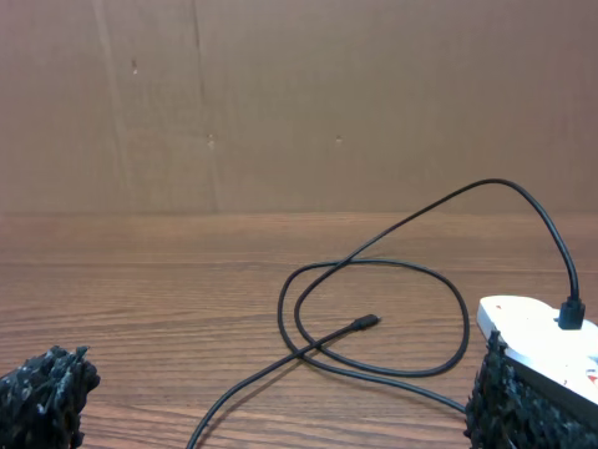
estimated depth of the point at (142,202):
65.6 cm
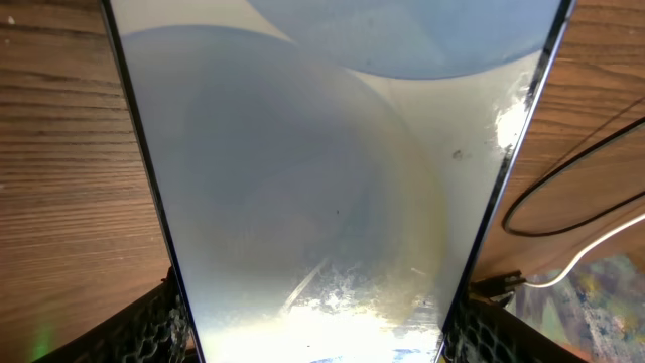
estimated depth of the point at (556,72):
15.3 cm
